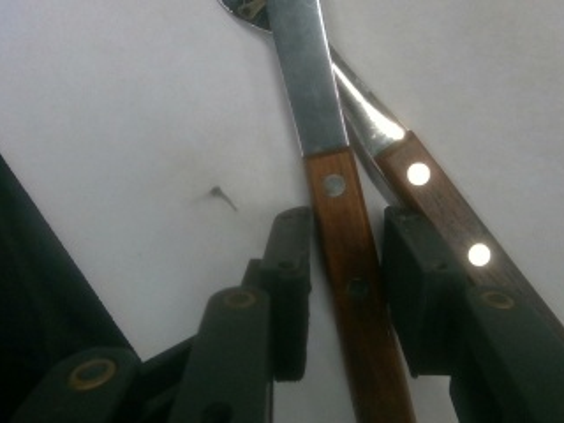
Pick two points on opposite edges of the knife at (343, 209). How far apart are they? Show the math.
Actual size ≈ 1.1 cm
Endpoints: (315, 216), (363, 205)
Apparent size = √((363 − 315)² + (216 − 205)²) = 49 px
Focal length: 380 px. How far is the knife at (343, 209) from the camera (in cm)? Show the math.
Depth = focal length × actual size ÷ apparent size = 380 × 1.1 ÷ 49 = 8.5 cm
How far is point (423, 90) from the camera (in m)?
0.110
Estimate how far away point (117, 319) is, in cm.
11.0
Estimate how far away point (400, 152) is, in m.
0.102
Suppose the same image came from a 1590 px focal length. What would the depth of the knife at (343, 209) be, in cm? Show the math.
Depth = focal length × actual size ÷ apparent size = 1590 × 1.1 ÷ 49 = 35.7 cm
